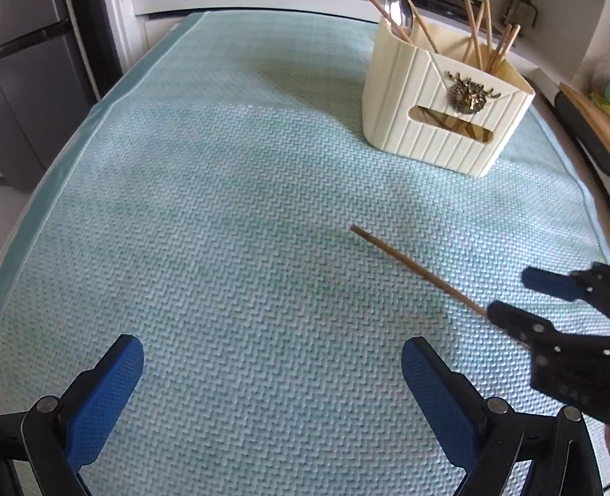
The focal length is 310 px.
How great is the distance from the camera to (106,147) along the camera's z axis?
0.905ft

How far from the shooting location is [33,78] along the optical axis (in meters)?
0.557

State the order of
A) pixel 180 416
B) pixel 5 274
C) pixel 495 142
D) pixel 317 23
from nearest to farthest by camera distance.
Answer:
pixel 180 416
pixel 5 274
pixel 495 142
pixel 317 23

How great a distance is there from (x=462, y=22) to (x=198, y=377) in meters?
0.924

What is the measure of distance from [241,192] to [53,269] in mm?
183

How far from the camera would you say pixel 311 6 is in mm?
523

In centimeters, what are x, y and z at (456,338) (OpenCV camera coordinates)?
(11.7, 6.8, 21.1)

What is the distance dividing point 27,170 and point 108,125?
1159 millimetres

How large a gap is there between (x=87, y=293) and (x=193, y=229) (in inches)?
4.05

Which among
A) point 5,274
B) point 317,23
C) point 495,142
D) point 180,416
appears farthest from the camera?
point 317,23

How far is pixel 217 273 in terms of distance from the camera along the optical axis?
0.221 meters

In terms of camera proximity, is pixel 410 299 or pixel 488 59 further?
pixel 488 59

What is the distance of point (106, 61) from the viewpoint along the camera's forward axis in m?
0.564

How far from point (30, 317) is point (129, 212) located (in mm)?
130

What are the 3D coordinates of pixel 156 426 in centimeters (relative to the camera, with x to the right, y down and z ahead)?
(-9.2, 11.6, 15.8)

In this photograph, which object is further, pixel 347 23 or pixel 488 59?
pixel 347 23

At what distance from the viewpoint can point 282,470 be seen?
0.155 meters

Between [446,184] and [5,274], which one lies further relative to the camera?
[446,184]

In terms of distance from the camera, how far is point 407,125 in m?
0.277

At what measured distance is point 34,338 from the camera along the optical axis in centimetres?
16.7

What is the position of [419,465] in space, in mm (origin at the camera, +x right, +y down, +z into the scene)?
(81, 144, 161)

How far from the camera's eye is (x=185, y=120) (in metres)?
0.306

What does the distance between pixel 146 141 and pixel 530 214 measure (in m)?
0.448
